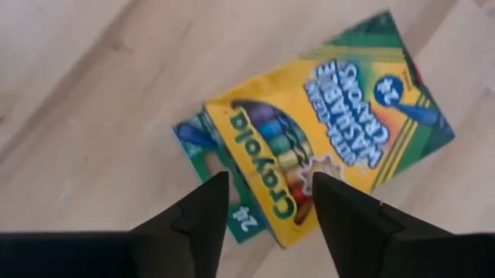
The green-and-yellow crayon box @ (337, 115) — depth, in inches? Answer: Around 4.4 inches.
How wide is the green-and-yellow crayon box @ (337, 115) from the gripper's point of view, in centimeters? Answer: Probably around 9.4 centimeters.
